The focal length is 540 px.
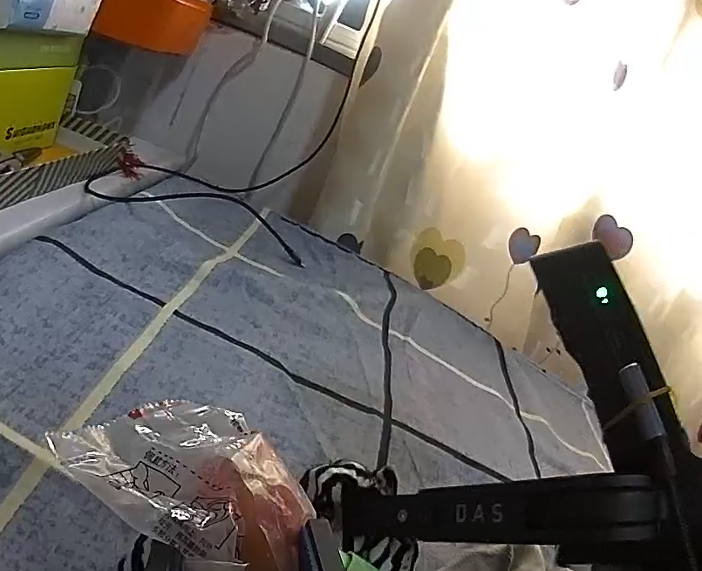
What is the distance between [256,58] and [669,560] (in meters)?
0.710

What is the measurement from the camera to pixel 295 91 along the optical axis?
69.5 centimetres

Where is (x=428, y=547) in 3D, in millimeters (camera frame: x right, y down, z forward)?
(48, 141, 270)

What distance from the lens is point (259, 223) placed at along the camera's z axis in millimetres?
568

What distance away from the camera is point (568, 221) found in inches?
28.18

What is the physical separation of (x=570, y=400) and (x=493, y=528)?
580 mm

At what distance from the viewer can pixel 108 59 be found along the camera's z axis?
538 mm

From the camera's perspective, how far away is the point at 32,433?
0.194m

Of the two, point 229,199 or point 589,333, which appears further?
point 229,199

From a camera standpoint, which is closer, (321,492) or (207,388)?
(321,492)

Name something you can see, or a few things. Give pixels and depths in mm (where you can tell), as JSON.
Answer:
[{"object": "orange tub", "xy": [146, 10], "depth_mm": 487}, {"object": "black cable", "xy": [207, 198]}, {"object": "clear plastic packet", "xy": [207, 486]}, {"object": "heart-print curtain", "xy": [678, 120]}]

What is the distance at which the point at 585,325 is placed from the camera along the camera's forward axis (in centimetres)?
16.4

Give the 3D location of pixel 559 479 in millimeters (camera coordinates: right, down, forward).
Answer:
(61, 50, 136)

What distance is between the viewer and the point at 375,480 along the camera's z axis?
0.243 metres

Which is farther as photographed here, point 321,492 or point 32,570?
point 321,492

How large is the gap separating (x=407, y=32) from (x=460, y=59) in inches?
3.52

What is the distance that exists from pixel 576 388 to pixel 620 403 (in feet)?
2.190

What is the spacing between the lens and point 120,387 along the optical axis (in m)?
0.251
